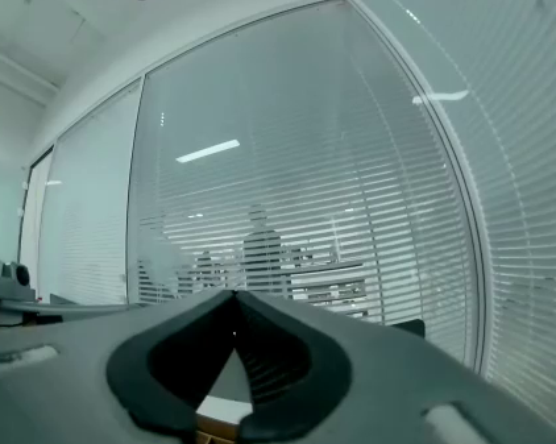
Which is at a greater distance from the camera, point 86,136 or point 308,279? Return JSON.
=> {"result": "point 86,136"}
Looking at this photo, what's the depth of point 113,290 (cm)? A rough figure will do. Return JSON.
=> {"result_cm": 70}
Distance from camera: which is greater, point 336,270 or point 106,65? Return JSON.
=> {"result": "point 106,65"}
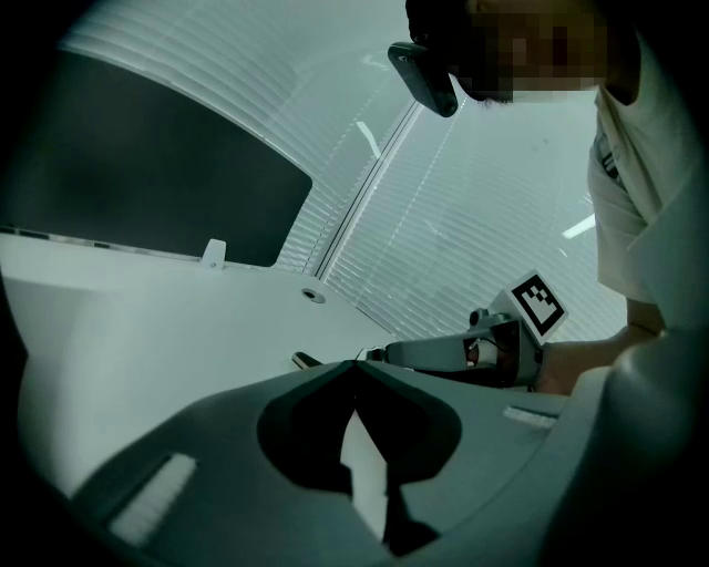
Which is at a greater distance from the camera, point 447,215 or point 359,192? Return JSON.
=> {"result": "point 359,192"}
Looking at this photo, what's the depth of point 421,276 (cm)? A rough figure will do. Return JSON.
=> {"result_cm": 49}
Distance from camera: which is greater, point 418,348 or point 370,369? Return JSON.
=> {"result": "point 418,348"}
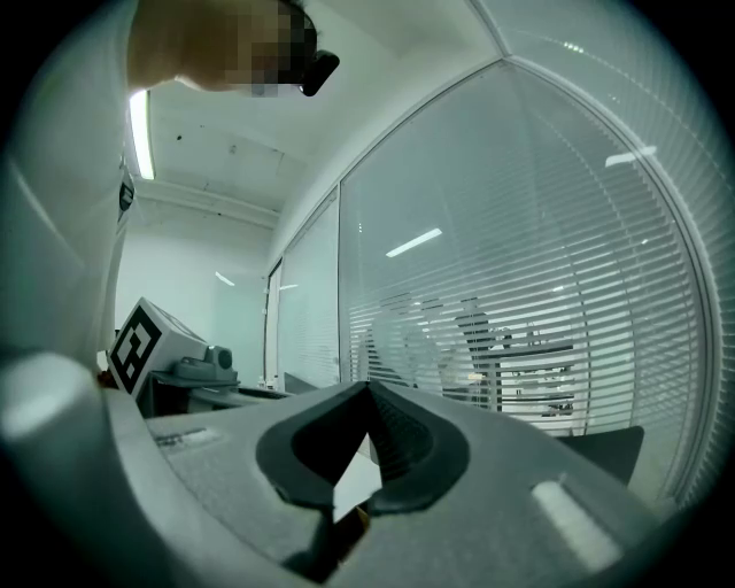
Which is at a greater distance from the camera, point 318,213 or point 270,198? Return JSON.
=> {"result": "point 270,198"}
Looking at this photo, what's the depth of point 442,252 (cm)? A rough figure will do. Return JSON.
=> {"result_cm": 50}
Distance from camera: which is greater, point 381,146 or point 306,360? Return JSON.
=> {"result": "point 306,360"}
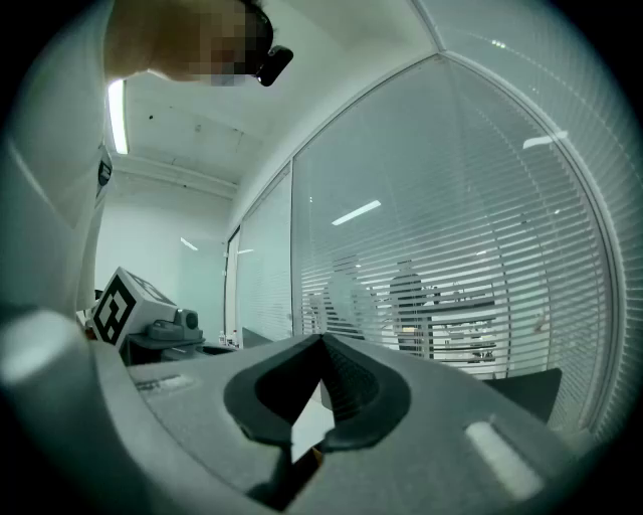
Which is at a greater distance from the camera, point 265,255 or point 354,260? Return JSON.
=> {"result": "point 265,255"}
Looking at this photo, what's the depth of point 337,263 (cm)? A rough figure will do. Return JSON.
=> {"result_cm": 63}
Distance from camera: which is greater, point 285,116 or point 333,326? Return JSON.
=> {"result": "point 285,116"}
